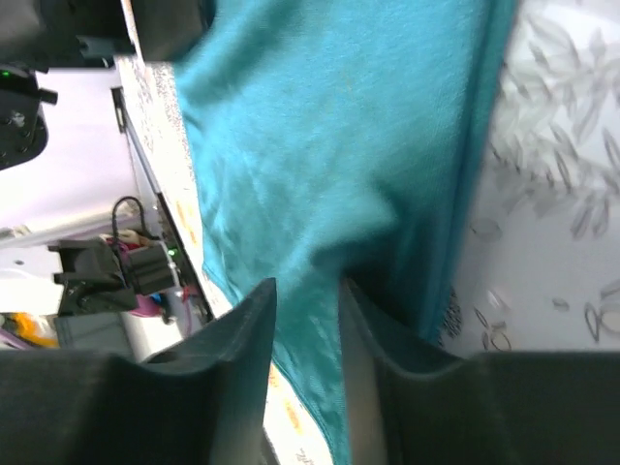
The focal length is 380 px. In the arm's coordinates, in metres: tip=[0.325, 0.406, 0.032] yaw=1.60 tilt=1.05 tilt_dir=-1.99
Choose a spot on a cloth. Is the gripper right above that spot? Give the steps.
Cloth: at (334, 113)
Where the gripper would land: (331, 276)
Offset right in the picture ~ 0.001 m
Offset up in the picture ~ 0.065 m
Picture right, in the arm's axes = (cos(yaw), sin(yaw)) = (cos(1.60), sin(1.60)) = (-0.029, 1.000)
Picture up, in the arm's axes = (-sin(yaw), cos(yaw)) = (-1.000, -0.029)
Move = offset right * picture right + offset up * picture up = 0.001 * (-0.029, 1.000) + 0.065 * (-1.000, -0.029) = (-0.065, -0.001) m
Goal = tip + move = (0.325, 0.406) + (-0.065, -0.001) = (0.260, 0.405) m
Length of the move = sqrt((-0.065)**2 + (-0.001)**2) = 0.065 m
Lined up (within 0.02 m)? 0.065 >= 0.02, so no
